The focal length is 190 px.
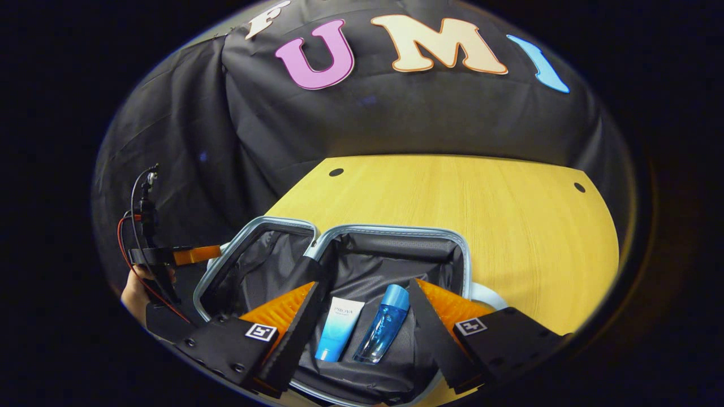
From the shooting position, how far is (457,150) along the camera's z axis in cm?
52.7

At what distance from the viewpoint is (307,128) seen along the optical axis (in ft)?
1.949

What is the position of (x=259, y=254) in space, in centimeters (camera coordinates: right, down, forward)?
(-24.1, 12.2, 36.4)

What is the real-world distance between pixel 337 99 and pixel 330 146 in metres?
0.206

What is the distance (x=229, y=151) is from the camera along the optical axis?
0.582 meters

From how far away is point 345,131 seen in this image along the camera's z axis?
0.578 meters

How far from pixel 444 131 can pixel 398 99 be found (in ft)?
0.609

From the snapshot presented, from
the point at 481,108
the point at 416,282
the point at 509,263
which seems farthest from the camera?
the point at 481,108

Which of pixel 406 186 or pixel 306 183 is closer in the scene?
pixel 406 186

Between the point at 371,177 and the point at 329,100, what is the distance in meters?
0.330

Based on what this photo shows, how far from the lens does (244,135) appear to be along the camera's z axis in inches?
24.64

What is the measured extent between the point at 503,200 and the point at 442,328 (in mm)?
430

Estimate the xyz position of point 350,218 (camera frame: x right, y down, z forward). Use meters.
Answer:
(-0.025, 0.027, 0.415)

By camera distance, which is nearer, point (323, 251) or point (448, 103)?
point (323, 251)

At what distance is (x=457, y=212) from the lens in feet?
1.193

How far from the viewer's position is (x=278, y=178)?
79.2 centimetres

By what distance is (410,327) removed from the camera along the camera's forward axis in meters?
0.204

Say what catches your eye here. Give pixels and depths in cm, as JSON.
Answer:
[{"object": "desk", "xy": [481, 215], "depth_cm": 33.8}, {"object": "white-and-blue tube", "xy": [339, 329], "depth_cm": 20.9}, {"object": "blue bottle", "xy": [383, 324], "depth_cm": 20.2}]
